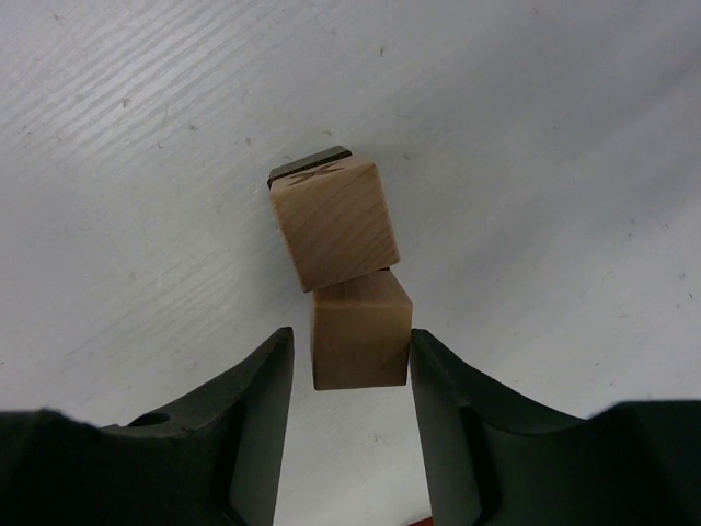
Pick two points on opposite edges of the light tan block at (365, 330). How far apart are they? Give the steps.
Actual size: about 3.0 cm
Edge pixels: (312, 330), (410, 330)
Size in pixels = 410 - 312 = 98 px
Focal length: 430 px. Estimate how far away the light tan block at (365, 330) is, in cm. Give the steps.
Distance from the camera = focal length * actual size / size in pixels = 430 * 3.0 / 98 = 13.2 cm
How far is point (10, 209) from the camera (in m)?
0.154
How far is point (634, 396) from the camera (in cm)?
23.3
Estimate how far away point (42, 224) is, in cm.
15.8
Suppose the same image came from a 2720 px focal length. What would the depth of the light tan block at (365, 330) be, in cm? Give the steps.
Distance from the camera = focal length * actual size / size in pixels = 2720 * 3.0 / 98 = 83.3 cm
